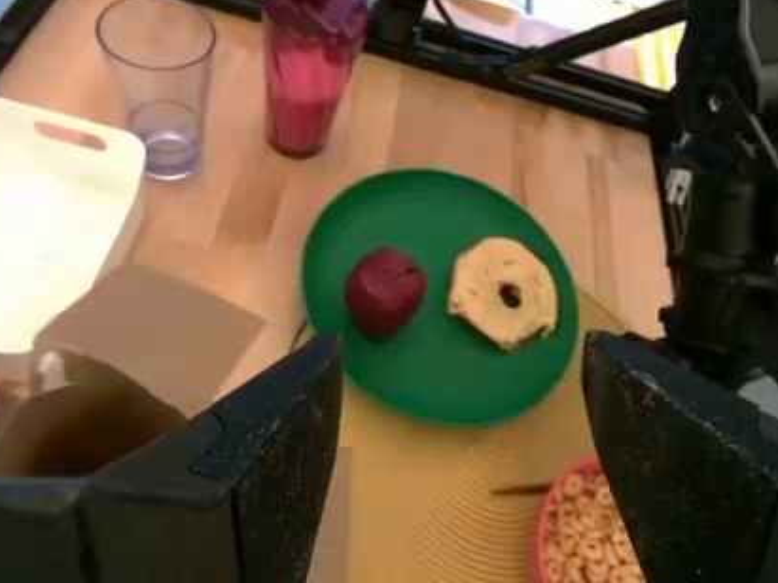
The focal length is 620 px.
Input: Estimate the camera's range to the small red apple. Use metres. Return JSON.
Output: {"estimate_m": 0.467}
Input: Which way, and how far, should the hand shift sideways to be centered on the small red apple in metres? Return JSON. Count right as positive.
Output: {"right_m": -0.024}
